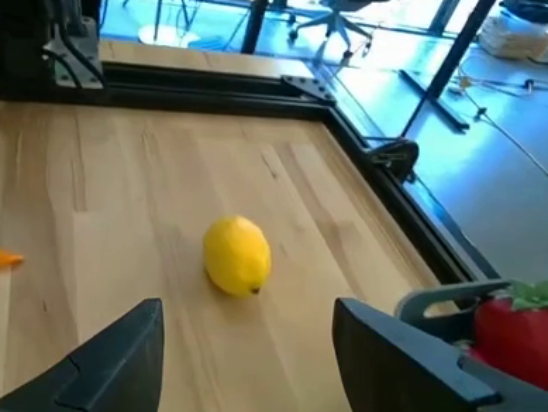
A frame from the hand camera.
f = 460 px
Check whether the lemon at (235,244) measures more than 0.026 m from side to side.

yep

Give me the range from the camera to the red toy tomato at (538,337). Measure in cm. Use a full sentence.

The depth of the red toy tomato at (538,337) is 26.0 cm.

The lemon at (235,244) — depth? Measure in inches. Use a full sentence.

In this image, the depth of the lemon at (235,244) is roughly 13.1 in.

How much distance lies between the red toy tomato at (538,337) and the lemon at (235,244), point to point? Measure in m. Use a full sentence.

In the real scene, the red toy tomato at (538,337) and the lemon at (235,244) are separated by 0.193 m, point to point.

